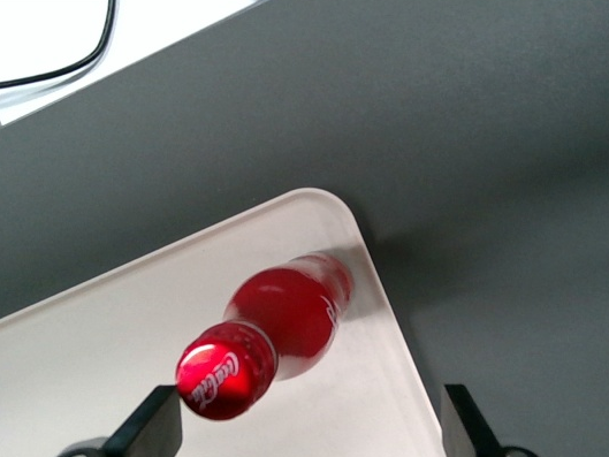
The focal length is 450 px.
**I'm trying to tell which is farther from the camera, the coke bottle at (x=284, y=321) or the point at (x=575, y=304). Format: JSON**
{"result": "point at (x=575, y=304)"}

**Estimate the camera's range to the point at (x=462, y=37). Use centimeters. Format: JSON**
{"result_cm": 29.5}

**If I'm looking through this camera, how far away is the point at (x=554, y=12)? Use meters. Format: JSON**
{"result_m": 0.284}

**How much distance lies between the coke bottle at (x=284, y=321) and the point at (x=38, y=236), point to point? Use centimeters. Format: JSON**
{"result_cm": 25.8}

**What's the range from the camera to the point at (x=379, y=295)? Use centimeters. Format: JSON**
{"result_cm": 30.5}

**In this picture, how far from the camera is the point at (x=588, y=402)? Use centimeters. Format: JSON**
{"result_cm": 28.1}

